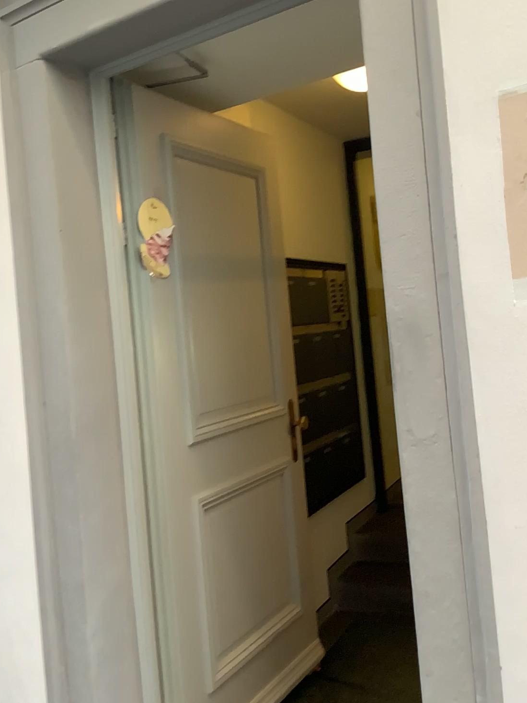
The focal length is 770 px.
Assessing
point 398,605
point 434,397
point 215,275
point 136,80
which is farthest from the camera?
point 398,605

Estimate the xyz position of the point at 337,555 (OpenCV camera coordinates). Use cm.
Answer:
(40, 110, 421)

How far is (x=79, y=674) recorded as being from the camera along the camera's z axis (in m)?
2.32

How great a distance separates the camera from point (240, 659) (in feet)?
9.37

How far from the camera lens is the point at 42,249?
7.46 ft

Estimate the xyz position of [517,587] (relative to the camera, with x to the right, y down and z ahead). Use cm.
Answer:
(48, 44, 146)

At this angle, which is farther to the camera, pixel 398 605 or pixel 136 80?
pixel 398 605

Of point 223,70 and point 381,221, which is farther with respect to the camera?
point 223,70

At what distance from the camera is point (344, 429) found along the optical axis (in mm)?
4305

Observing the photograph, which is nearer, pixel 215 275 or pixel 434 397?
pixel 434 397

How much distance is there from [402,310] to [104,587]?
1.33 metres

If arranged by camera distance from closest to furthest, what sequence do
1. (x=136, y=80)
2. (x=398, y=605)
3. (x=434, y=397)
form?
(x=434, y=397) < (x=136, y=80) < (x=398, y=605)

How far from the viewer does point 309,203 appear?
427 centimetres

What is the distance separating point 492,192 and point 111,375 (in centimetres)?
137

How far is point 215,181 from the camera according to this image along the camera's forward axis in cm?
291

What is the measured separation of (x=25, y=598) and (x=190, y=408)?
78 centimetres

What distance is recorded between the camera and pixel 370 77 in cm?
161

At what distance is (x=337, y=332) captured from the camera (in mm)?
4305

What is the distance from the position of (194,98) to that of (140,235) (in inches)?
25.7

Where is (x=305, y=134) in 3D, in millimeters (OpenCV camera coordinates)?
(239, -1234, 4296)

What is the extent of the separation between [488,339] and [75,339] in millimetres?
1280

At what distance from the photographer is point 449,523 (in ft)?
5.12

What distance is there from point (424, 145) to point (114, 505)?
4.72 feet
